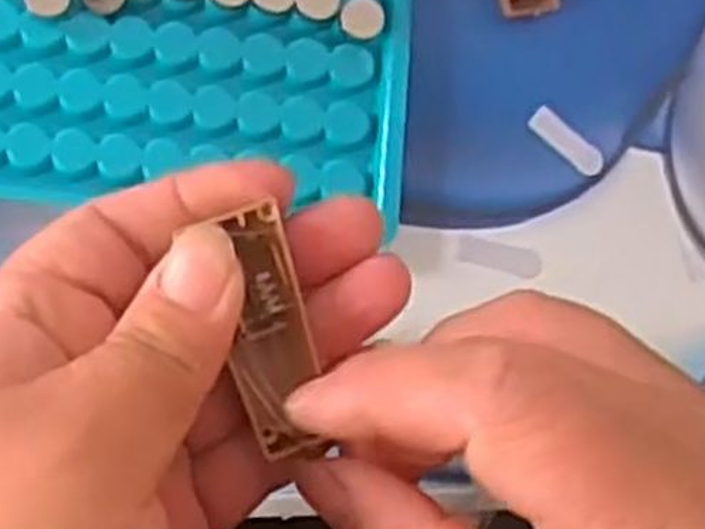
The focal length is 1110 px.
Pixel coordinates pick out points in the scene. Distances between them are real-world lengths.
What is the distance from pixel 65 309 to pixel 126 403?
0.098 feet

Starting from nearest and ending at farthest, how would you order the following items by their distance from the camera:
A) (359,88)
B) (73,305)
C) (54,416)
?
(54,416) < (73,305) < (359,88)

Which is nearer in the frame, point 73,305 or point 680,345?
point 73,305

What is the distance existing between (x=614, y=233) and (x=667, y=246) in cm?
1.5

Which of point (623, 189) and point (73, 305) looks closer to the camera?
point (73, 305)

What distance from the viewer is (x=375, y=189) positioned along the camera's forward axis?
29.1 centimetres

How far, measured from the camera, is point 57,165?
27.3cm

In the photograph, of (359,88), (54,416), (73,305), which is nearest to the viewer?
(54,416)

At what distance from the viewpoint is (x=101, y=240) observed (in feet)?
0.714

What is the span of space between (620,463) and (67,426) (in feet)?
0.293

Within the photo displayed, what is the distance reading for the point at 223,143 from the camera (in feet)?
0.931

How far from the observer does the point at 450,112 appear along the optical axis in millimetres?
304

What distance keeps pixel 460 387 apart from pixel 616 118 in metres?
0.151

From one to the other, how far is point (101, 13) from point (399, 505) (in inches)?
5.81

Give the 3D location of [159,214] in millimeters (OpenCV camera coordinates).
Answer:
(-40, -10, 225)

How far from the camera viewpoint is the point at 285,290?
0.730 feet

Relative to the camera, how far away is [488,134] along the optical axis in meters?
0.307

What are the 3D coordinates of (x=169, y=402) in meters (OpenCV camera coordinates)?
(-0.032, 0.025, 0.194)

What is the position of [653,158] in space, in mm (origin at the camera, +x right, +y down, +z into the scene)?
(79, -29, 317)

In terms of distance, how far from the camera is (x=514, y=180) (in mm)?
308

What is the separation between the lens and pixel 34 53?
10.83 inches

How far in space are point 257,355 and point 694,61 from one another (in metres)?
0.168
